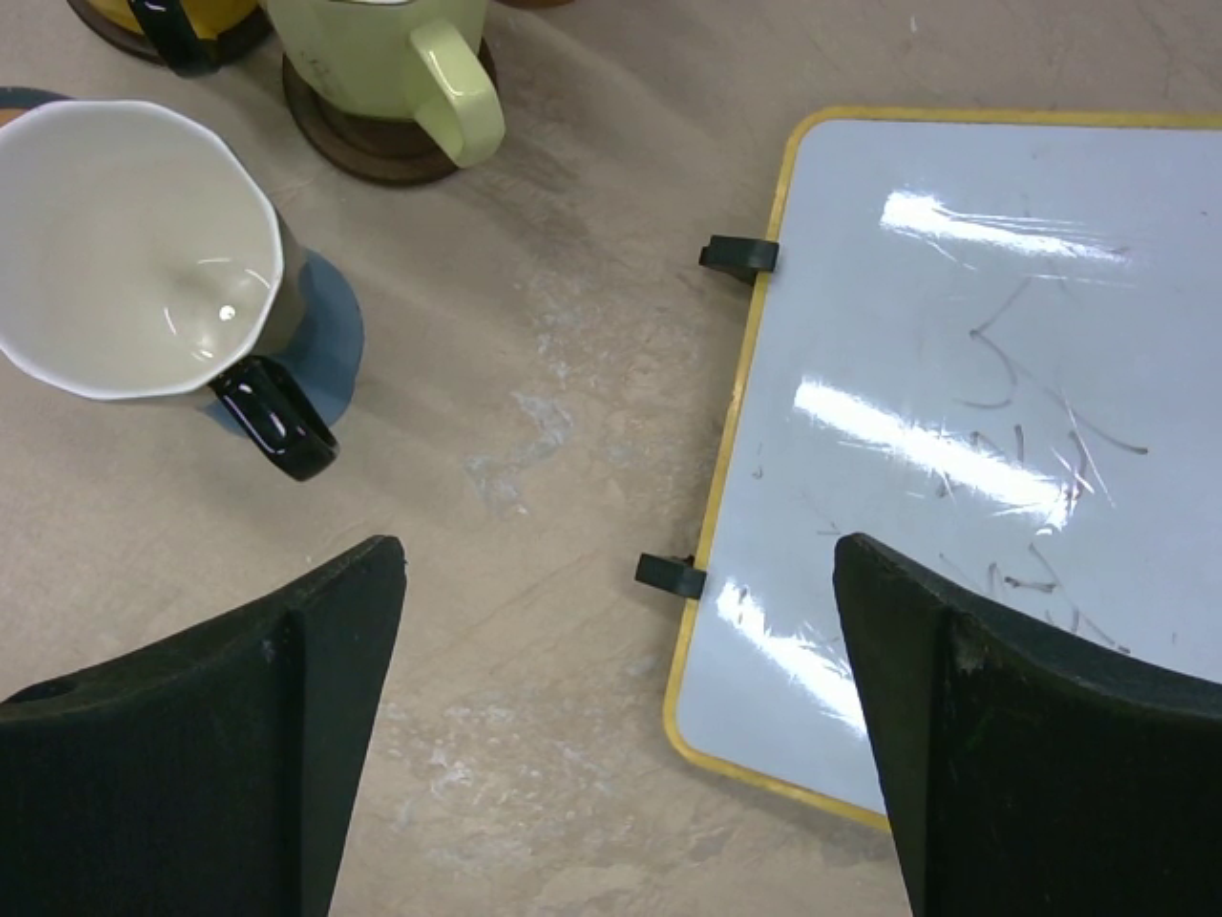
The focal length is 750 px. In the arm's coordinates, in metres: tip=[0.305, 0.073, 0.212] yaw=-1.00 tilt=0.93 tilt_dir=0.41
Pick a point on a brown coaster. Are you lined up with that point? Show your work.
Brown coaster: at (375, 151)
Going straight down, the gripper lands at: (530, 511)
Error right in the image ≈ -0.069 m
Error up in the image ≈ 0.156 m
Image right, in the arm's axes = (cos(yaw), sin(yaw)) = (cos(-1.00), sin(-1.00)) = (0.540, -0.841)
Image up, in the arm's axes = (-sin(yaw), cos(yaw)) = (0.841, 0.540)
Move = error right × image right + error up × image up = -0.069 × (0.540, -0.841) + 0.156 × (0.841, 0.540) = (0.094, 0.142) m
New position = tip + move = (0.305, 0.073) + (0.094, 0.142) = (0.399, 0.215) m
Length of the move = √(0.094² + 0.142²) = 0.170 m
Lined up (within 0.02 m)? 0.170 ≥ 0.02, so no
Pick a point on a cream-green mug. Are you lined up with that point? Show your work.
Cream-green mug: at (384, 58)
Going straight down, the gripper lands at: (530, 511)
Error right in the image ≈ -0.056 m
Error up in the image ≈ 0.153 m
Image right, in the arm's axes = (cos(yaw), sin(yaw)) = (cos(-1.00), sin(-1.00)) = (0.540, -0.841)
Image up, in the arm's axes = (-sin(yaw), cos(yaw)) = (0.841, 0.540)
Move = error right × image right + error up × image up = -0.056 × (0.540, -0.841) + 0.153 × (0.841, 0.540) = (0.098, 0.130) m
New position = tip + move = (0.305, 0.073) + (0.098, 0.130) = (0.403, 0.203) m
Length of the move = √(0.098² + 0.130²) = 0.163 m
Lined up (within 0.02 m)? 0.163 ≥ 0.02, so no
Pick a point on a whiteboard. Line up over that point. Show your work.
Whiteboard: at (986, 377)
Going straight down, the gripper lands at: (530, 511)
Error right in the image ≈ 0.177 m
Error up in the image ≈ 0.057 m
Image right, in the arm's axes = (cos(yaw), sin(yaw)) = (cos(-1.00), sin(-1.00)) = (0.540, -0.841)
Image up, in the arm's axes = (-sin(yaw), cos(yaw)) = (0.841, 0.540)
Move = error right × image right + error up × image up = 0.177 × (0.540, -0.841) + 0.057 × (0.841, 0.540) = (0.144, -0.118) m
New position = tip + move = (0.305, 0.073) + (0.144, -0.118) = (0.449, -0.045) m
Length of the move = √(0.144² + (-0.118)²) = 0.186 m
Lined up before the move (within 0.02 m)? 0.186 ≥ 0.02, so no
